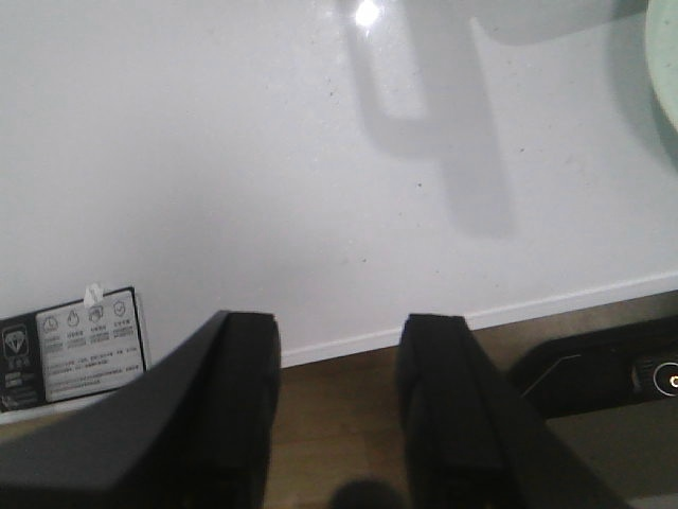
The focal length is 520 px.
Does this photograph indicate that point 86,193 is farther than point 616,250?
Yes

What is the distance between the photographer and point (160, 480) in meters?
0.071

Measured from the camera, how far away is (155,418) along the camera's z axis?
75mm

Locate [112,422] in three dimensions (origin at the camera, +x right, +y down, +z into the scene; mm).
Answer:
(-32, 27, 74)

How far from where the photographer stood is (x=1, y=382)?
39.9 cm

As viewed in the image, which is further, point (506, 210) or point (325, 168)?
point (325, 168)

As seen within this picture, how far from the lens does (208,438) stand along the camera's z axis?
8.0 centimetres

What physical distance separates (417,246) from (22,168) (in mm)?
317

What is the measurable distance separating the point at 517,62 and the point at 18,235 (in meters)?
0.385

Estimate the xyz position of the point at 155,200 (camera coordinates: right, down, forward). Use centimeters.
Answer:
(-13.4, -2.3, 38.2)

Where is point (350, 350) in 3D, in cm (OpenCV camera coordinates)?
(0.7, 7.5, 33.5)

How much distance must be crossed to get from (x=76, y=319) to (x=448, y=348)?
360 millimetres

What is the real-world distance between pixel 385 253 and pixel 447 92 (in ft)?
0.359

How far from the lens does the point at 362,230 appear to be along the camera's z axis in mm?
339

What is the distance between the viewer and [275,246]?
35.4cm

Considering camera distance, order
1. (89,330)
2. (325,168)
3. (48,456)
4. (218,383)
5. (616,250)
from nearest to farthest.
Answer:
(48,456), (218,383), (616,250), (325,168), (89,330)

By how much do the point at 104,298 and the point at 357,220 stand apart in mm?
196

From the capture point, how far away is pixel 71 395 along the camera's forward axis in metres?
0.382

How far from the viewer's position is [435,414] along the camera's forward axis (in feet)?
0.273

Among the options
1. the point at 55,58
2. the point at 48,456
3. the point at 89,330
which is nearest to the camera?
the point at 48,456

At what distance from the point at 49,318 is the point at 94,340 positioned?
0.143 ft

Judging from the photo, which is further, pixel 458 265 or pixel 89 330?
pixel 89 330

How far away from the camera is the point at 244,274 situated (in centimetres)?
35.8
